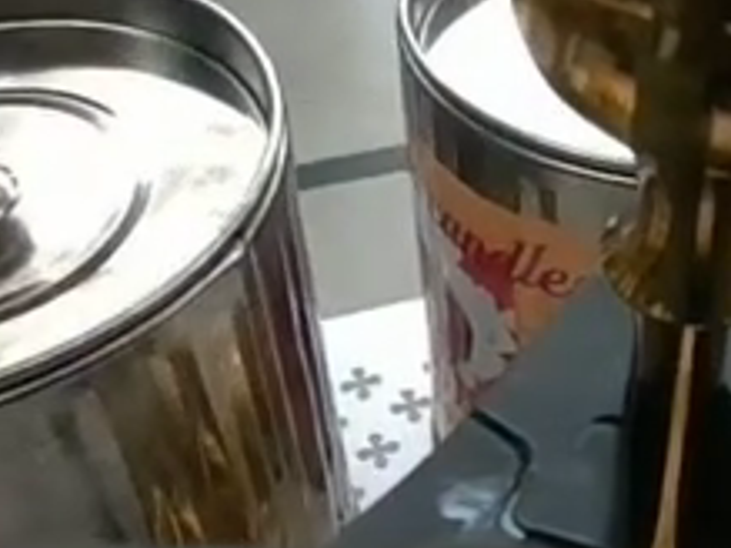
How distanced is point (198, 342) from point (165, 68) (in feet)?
0.151

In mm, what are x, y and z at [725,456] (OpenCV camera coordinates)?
(25, 13, 75)

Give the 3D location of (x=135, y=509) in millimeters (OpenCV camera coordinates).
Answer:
(-25, 26, 131)

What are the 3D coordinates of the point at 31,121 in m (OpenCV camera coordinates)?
(-0.043, -0.020, 0.150)

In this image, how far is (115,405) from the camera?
0.122m

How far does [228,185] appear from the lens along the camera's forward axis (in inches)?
5.40

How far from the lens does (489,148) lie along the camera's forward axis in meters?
0.135

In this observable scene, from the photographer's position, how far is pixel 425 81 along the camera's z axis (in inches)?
5.59

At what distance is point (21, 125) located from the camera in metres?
0.149

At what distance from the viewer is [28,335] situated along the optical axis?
121 millimetres

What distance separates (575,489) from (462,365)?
100mm

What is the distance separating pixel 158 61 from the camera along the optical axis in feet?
0.508

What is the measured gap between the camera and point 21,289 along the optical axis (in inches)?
5.03

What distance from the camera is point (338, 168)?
195.2cm
